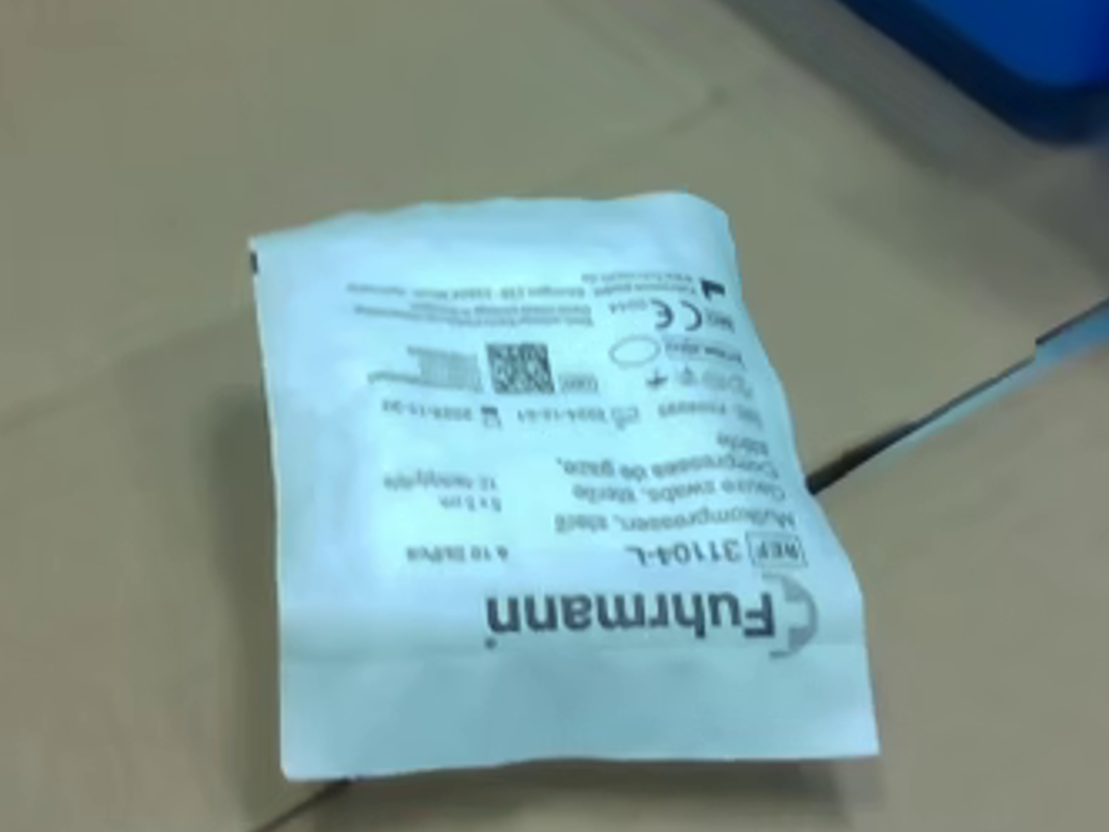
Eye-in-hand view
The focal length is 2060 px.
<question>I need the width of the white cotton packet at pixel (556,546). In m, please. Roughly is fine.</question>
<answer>0.07 m.</answer>
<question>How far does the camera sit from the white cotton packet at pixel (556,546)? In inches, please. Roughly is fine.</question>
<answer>10 in.</answer>
